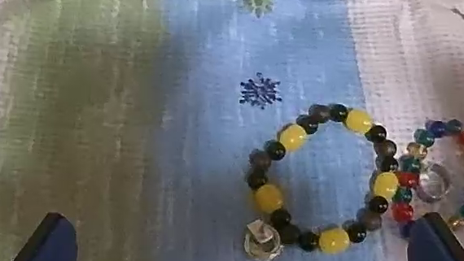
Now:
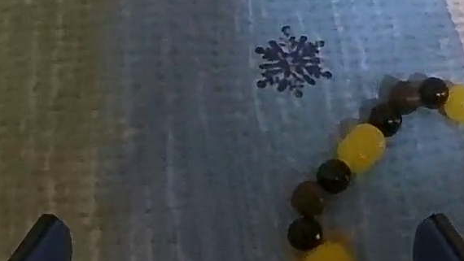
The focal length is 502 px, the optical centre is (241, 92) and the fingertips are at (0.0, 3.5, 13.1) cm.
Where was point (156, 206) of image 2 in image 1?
[177, 158]
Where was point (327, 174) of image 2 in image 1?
[272, 149]
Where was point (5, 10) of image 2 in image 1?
[98, 46]
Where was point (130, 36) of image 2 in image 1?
[171, 69]
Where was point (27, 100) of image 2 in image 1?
[109, 97]
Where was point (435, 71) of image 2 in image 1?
[343, 102]
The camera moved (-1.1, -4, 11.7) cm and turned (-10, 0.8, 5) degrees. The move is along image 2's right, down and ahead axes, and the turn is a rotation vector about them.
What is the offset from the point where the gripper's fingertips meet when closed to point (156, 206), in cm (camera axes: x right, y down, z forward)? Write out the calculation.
Match in image 1: (177, 158)
Lens distortion: small
Without the rotation = (177, 158) rotated by (10, -0.8, -5) degrees = (173, 76)
Disparity in y = 76 - 206 = -130 px
Pixels from centre = 76 - 92 = -16 px
Depth = (focal length * move down - pixels from centre * move ahead) / disparity = (502 * (-4) - (-16) * 11.7) / (-130) = (-2008 - (-187.2)) / (-130) = -1820.8 / (-130) = 14.0 cm
Right of the camera = (x - centre x) * depth / focal length = (156 - 241) * 14.0 / 502 = -2.4 cm
Down from the camera = (y - centre y) * depth / focal length = (206 - 92) * 14.0 / 502 = 3.2 cm
From the fingertips = (right, down, depth) - fingertips = (-2.4, 3.2, 14.0) - (0.0, 3.5, 13.1) = (-2.4, -0.3, 0.9) cm
Between the fingers? maybe
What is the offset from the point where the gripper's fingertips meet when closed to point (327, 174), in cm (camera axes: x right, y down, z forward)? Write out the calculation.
Match in image 1: (272, 149)
Lens distortion: small
Without the rotation = (272, 149) rotated by (10, -0.8, -5) degrees = (266, 59)
Disparity in y = 59 - 174 = -115 px
Pixels from centre = 59 - 92 = -33 px
Depth = (focal length * move down - pixels from centre * move ahead) / disparity = (502 * (-4) - (-33) * 11.7) / (-115) = (-2008 - (-386.1)) / (-115) = -1621.9 / (-115) = 14.1 cm
Right of the camera = (x - centre x) * depth / focal length = (327 - 241) * 14.1 / 502 = 2.4 cm
Down from the camera = (y - centre y) * depth / focal length = (174 - 92) * 14.1 / 502 = 2.3 cm
From the fingertips = (right, down, depth) - fingertips = (2.4, 2.3, 14.1) - (0.0, 3.5, 13.1) = (2.4, -1.2, 1.0) cm
Between the fingers? maybe
